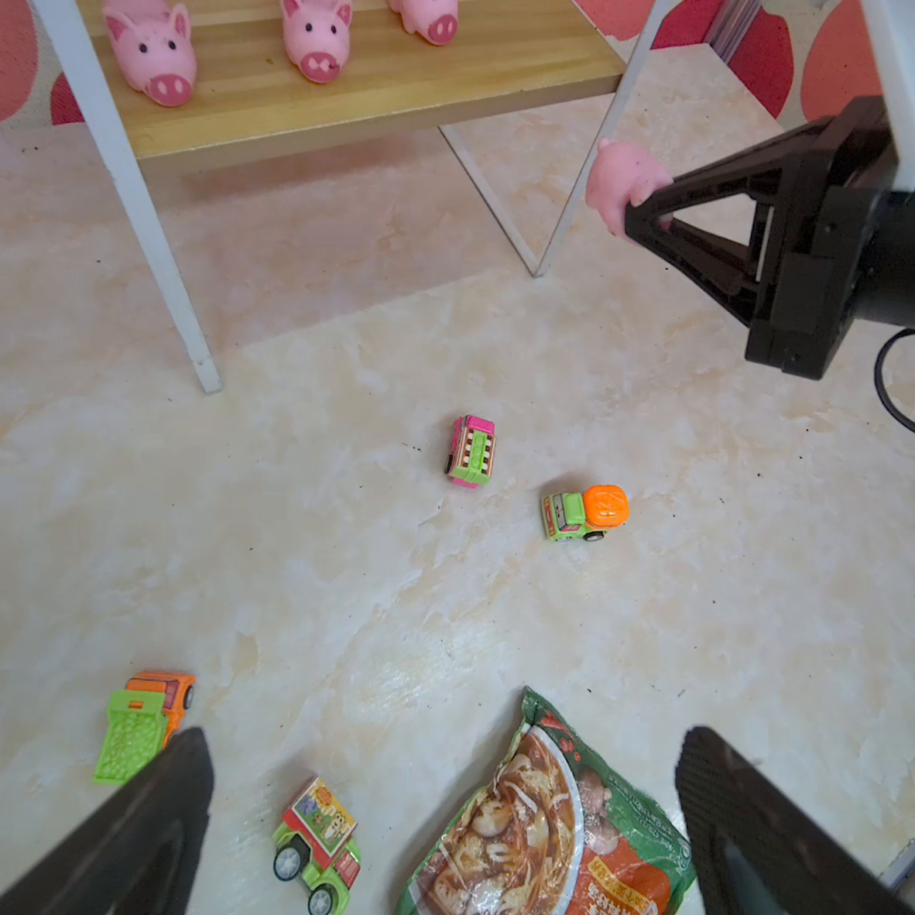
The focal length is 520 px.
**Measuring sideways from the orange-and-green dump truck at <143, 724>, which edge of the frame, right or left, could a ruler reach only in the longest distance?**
right

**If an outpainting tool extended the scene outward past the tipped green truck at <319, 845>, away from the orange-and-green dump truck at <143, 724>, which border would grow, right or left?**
right

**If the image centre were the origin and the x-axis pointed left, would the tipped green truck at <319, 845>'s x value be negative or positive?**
positive

